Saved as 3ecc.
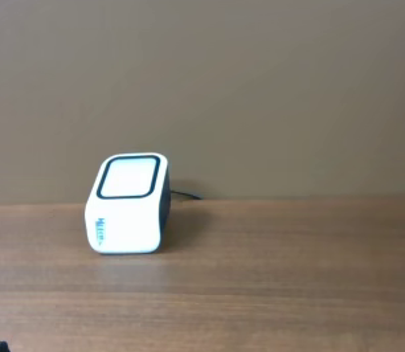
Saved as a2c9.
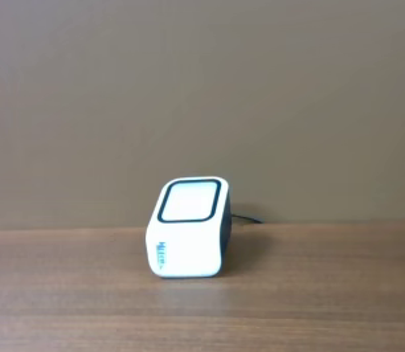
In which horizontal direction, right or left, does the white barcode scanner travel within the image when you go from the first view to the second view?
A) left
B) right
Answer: B
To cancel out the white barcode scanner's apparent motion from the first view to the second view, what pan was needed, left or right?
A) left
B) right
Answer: B
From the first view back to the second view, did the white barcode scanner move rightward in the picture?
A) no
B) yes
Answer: B
